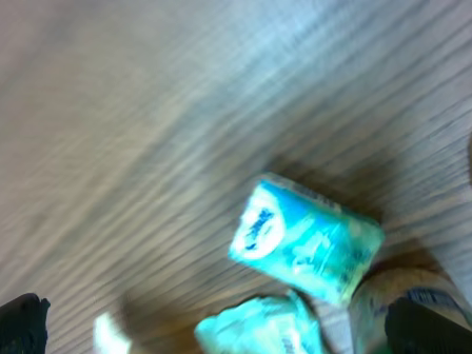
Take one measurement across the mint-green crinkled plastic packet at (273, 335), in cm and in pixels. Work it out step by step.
Real size ≈ 8.4 cm
Edge pixels: (196, 335), (320, 335)
Size in the image = 320 - 196 = 124 px
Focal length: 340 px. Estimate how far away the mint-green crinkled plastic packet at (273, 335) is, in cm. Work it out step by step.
Depth = focal length × real size / size in the image = 340 × 8.4 / 124 = 23.0 cm
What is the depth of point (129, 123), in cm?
22.6
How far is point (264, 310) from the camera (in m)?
0.224
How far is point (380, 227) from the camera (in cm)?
20.3
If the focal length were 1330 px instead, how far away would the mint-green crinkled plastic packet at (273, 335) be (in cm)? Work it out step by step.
Depth = focal length × real size / size in the image = 1330 × 8.4 / 124 = 90.1 cm
